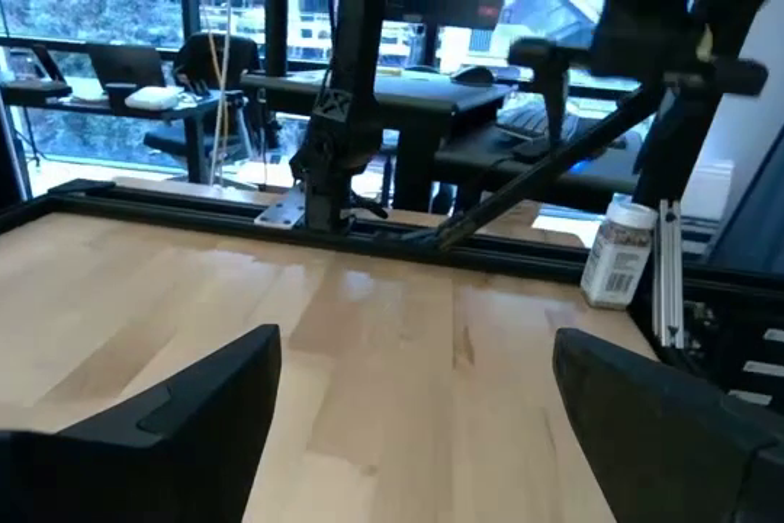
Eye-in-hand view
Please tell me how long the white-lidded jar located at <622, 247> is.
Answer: 10.8 centimeters.
